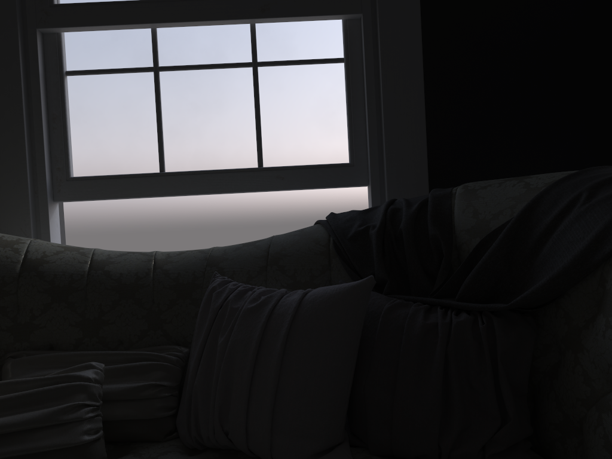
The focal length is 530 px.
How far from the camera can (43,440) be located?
3.98 feet

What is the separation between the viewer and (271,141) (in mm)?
2317

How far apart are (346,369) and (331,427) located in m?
0.14

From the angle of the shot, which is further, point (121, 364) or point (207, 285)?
point (207, 285)

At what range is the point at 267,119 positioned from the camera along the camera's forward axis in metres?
2.31

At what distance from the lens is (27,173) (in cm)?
219

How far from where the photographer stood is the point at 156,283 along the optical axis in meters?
1.71

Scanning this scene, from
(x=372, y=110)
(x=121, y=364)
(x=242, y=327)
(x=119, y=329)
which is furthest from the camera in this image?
(x=372, y=110)

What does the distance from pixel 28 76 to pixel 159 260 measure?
1105 mm

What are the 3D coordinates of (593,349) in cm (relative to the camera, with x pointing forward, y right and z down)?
(113, 61, 23)

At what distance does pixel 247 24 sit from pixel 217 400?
1663 millimetres

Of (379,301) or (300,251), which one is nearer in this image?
(379,301)

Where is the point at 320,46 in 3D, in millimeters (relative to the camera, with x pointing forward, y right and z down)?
(2311, 61, -843)

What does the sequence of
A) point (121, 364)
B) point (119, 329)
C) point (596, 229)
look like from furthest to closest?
point (119, 329)
point (121, 364)
point (596, 229)

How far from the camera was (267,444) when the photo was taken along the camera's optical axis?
123 cm

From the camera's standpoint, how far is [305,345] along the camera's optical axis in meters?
1.29

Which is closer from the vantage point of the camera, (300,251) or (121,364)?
(121,364)

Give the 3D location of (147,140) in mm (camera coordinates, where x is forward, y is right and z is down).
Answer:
(2308, -689, -433)

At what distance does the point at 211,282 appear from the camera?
62.5 inches

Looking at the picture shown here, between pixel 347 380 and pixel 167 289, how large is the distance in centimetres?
70

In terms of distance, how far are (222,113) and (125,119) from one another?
1.38 feet

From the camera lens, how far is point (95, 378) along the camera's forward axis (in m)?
1.37

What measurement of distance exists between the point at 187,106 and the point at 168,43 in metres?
0.28
